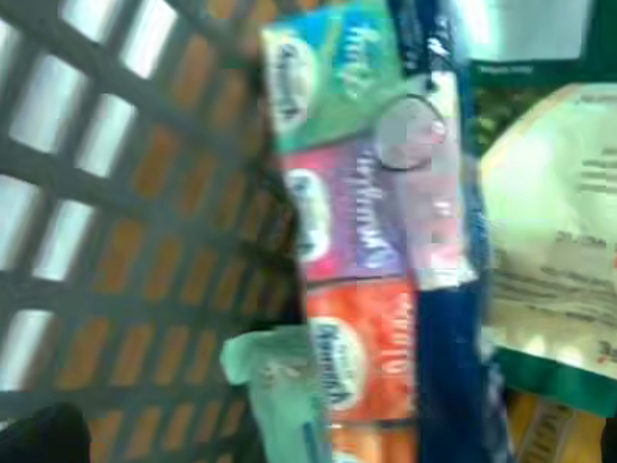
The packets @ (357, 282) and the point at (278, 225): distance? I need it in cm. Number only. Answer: 9.3
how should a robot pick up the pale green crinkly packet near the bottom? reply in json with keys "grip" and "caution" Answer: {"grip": "pinch a free edge of the wrapper gently", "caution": "don't squeeze hard, as the wrapper looks soft and could tear or its contents could get crushed"}
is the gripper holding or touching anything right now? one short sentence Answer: it doesn't look like it's holding anything, with just dark tips showing at the bottom corners.
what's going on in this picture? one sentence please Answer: it's a blurry close-up of colourful packaged goods tucked inside a plastic basket with slotted sides.
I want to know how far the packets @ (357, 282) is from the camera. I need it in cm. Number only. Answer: 18.6
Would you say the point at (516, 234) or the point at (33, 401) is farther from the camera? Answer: point at (516, 234)
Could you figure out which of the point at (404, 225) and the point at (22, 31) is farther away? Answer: point at (404, 225)
